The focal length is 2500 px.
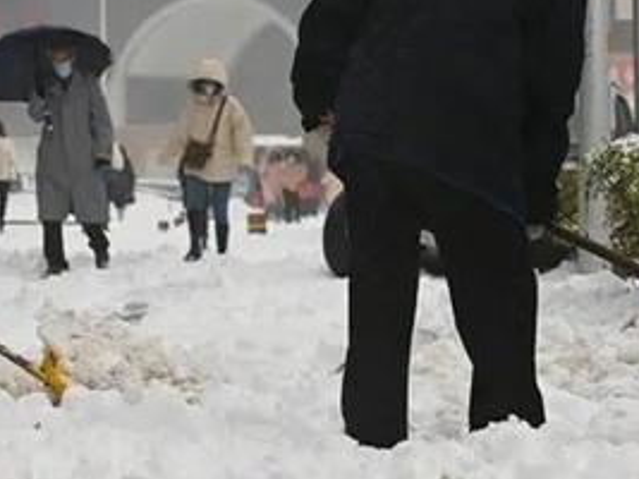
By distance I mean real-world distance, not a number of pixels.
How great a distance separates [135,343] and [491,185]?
3641mm

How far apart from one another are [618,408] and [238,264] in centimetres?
1024

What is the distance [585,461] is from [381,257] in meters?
1.17

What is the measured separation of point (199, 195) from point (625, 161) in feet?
21.2

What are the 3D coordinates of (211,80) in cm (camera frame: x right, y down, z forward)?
(-84, -125, 1951)

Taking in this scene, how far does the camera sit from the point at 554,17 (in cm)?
633

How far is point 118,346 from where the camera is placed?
9.62 metres

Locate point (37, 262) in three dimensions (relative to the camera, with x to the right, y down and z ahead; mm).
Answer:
(-2101, 169, 18585)

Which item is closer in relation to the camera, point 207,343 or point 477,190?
point 477,190

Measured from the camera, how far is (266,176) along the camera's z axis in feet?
149

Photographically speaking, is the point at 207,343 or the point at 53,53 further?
the point at 53,53

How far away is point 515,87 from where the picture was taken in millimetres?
6349

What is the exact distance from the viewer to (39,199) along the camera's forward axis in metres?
17.4

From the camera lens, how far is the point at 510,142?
6358mm

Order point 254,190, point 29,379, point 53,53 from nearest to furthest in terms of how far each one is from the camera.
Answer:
1. point 29,379
2. point 53,53
3. point 254,190

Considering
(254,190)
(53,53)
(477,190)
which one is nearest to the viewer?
(477,190)

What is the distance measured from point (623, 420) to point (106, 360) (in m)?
2.73

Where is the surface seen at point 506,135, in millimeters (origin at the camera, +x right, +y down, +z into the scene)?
(475, -265, 6342)

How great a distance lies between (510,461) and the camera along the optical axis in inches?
212

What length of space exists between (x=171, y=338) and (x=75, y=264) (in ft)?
26.4

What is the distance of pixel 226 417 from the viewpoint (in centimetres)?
692

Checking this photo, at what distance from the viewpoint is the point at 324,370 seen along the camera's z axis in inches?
359

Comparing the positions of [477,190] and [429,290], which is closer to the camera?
[477,190]
